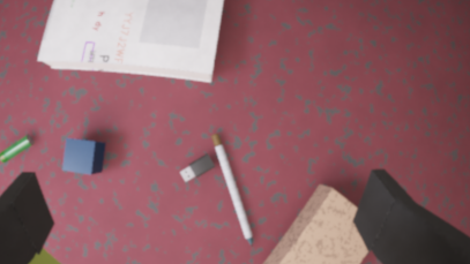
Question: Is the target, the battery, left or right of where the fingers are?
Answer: For the battery, it's left.

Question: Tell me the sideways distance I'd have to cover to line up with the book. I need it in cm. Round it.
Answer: About 7 centimetres left, I think.

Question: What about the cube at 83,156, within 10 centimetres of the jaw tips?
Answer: no

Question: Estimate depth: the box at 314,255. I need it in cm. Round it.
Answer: It's about 28 centimetres away.

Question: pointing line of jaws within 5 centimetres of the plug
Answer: no

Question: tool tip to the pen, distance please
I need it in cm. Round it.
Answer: roughly 22 centimetres

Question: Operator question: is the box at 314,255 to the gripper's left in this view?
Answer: no

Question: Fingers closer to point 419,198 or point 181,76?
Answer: Point 181,76 is nearer.

